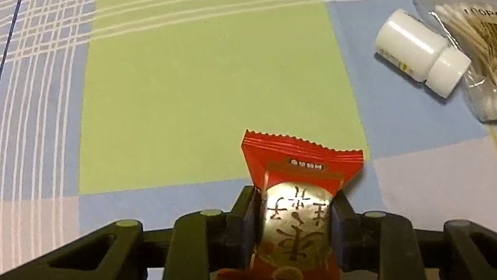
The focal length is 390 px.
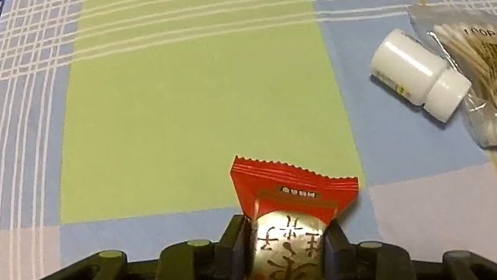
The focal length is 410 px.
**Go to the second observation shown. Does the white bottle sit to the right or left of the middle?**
Right

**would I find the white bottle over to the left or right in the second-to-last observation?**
Right

